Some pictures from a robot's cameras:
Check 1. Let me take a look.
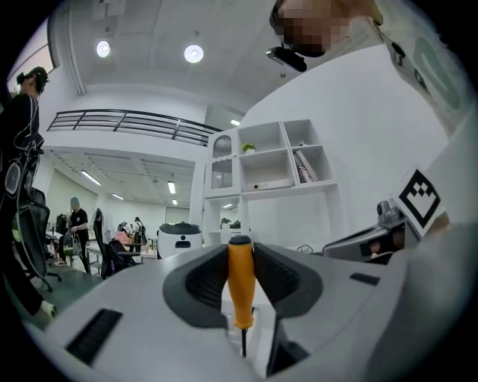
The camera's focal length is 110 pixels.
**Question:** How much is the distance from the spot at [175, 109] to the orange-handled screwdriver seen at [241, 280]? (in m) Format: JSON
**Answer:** {"answer_m": 4.24}

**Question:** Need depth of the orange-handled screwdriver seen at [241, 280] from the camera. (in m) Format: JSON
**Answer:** {"answer_m": 0.09}

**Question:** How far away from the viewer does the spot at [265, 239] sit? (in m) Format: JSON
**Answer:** {"answer_m": 1.56}

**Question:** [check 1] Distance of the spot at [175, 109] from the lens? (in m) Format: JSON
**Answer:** {"answer_m": 2.70}

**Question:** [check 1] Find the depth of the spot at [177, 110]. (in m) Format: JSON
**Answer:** {"answer_m": 2.74}

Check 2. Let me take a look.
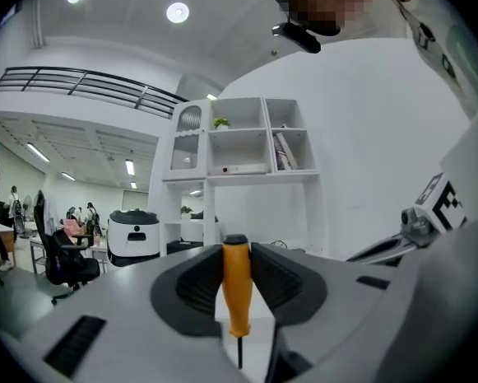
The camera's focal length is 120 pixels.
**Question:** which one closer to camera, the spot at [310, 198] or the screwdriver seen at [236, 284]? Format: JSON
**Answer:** {"answer": "screwdriver seen at [236, 284]"}

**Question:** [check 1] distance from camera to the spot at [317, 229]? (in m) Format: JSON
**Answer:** {"answer_m": 0.96}

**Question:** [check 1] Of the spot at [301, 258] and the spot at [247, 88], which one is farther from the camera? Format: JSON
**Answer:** {"answer": "spot at [247, 88]"}

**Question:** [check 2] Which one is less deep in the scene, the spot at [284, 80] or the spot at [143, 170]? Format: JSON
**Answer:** {"answer": "spot at [284, 80]"}

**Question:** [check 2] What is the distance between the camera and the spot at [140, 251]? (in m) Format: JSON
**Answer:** {"answer_m": 0.90}

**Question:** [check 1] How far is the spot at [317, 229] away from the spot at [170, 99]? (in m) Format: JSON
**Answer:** {"answer_m": 4.90}

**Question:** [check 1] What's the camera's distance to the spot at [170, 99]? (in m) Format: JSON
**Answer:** {"answer_m": 2.70}

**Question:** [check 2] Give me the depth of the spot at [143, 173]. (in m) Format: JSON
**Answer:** {"answer_m": 3.78}

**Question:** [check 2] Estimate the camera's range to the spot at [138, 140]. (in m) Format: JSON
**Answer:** {"answer_m": 2.18}

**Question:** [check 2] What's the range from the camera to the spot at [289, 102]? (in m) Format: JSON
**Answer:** {"answer_m": 0.86}

